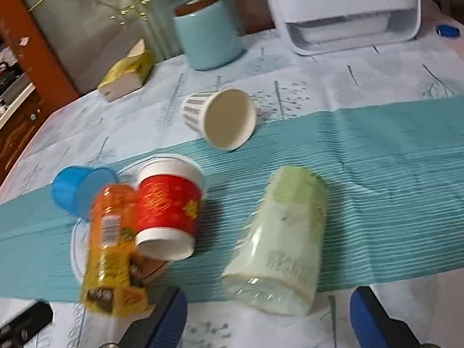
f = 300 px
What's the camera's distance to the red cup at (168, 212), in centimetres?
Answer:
Approximately 25.1 centimetres
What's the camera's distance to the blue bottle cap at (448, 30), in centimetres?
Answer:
Approximately 42.5 centimetres
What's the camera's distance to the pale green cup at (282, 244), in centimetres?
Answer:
Approximately 19.1 centimetres
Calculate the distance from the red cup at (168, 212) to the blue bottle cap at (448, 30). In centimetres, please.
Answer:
Approximately 57.7 centimetres
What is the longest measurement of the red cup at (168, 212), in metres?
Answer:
Approximately 0.101 metres
